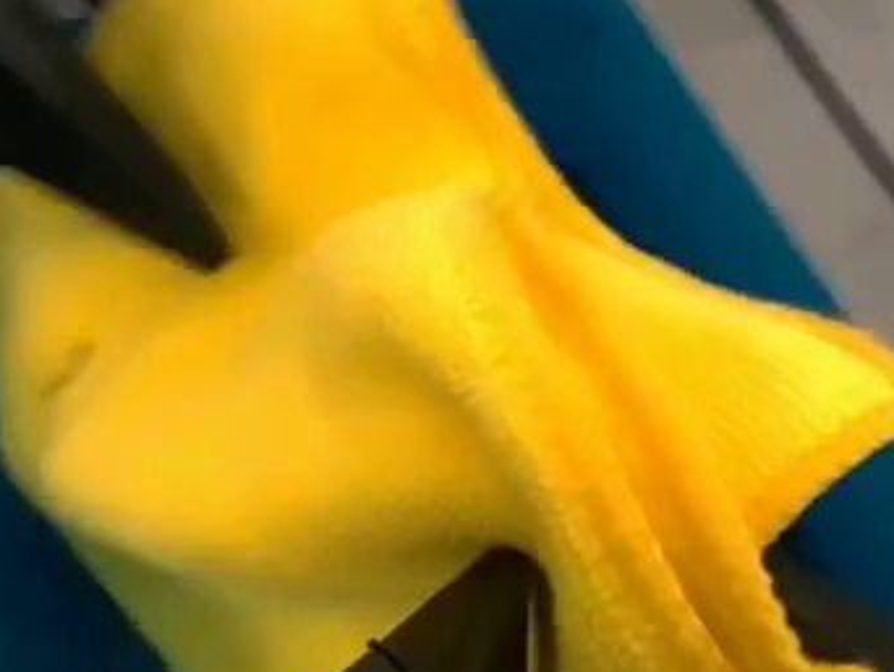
- Looking at this frame, how far are the fingertips from the yellow cloth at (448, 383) in centimeters? Format: JSON
- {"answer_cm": 3.3}
